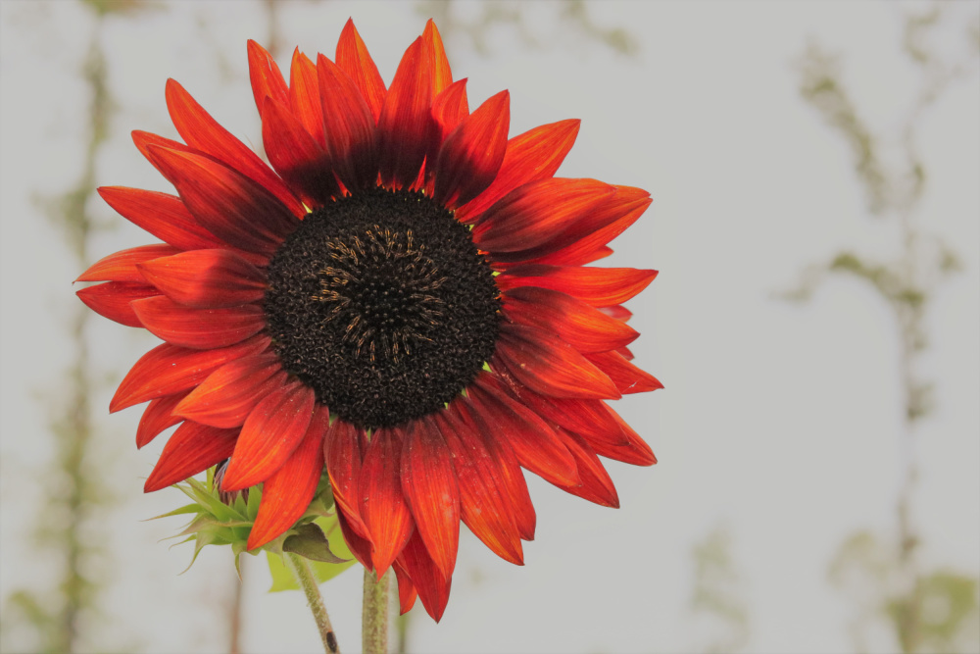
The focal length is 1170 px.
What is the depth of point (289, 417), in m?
0.288
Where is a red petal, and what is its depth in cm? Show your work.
Position in the image: (579, 281)
Opposite edges: (497, 277), (646, 285)
Span in pixels = √((646 − 497)² + (285 − 277)²) = 149 px
True span ≈ 3.8 cm
Distance = focal length × true span / span in pixels = 1170 × 3.8 / 149 = 29.8 cm
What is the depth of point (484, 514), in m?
0.288
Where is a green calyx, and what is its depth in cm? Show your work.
Position in the image: (241, 521)
Opposite edges: (151, 519), (353, 558)
Span in pixels = √((353 − 151)² + (558 − 519)²) = 206 px
True span ≈ 5.2 cm
Distance = focal length × true span / span in pixels = 1170 × 5.2 / 206 = 29.5 cm
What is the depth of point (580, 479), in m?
0.291
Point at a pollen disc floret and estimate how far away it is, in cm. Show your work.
Position in the image: (381, 306)
Opposite edges: (320, 208), (442, 406)
Span in pixels = √((442 − 320)² + (406 − 208)²) = 233 px
True span ≈ 5.9 cm
Distance = focal length × true span / span in pixels = 1170 × 5.9 / 233 = 29.6 cm
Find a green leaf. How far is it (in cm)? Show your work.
Position in the image: (311, 544)
Opposite edges: (291, 535), (348, 560)
Span in pixels = √((348 − 291)² + (560 − 535)²) = 62 px
True span ≈ 1.5 cm
Distance = focal length × true span / span in pixels = 1170 × 1.5 / 62 = 28.3 cm
